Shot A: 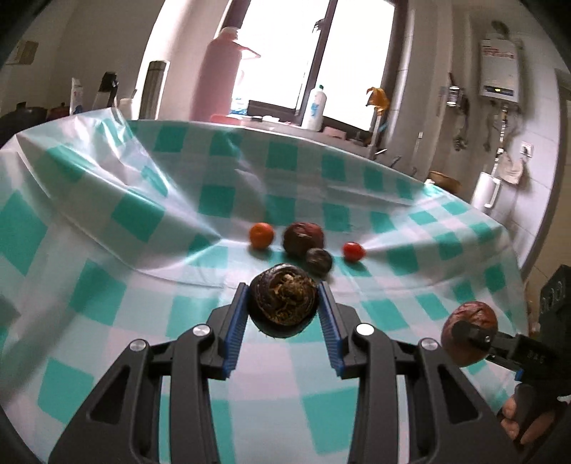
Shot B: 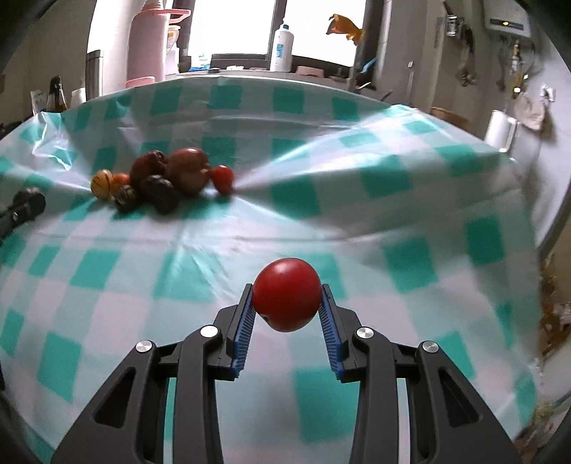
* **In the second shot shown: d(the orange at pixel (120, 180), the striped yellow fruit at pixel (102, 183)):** 0.036 metres
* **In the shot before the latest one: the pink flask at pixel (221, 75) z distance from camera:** 0.481 metres
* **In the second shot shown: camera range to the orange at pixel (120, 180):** 0.248 metres
